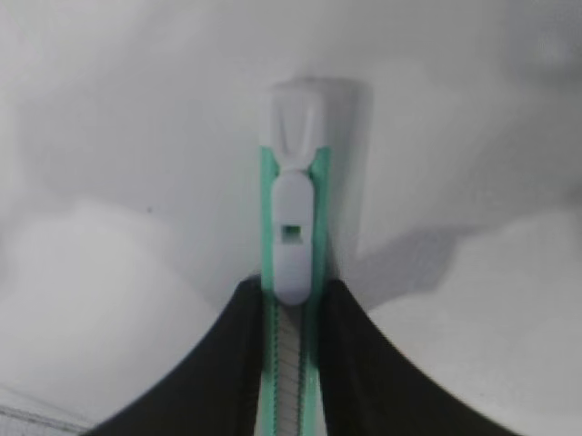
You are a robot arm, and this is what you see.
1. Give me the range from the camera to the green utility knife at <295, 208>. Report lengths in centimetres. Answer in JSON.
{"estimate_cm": 10.0}
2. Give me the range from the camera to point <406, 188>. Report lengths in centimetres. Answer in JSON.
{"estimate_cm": 11.1}
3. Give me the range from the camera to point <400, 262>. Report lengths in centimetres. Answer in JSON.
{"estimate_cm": 11.8}
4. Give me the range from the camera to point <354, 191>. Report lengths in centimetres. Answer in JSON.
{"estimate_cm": 11.1}
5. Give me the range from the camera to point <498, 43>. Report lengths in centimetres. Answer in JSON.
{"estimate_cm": 9.9}
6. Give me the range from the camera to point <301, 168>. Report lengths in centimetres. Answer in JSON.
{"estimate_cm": 10.0}
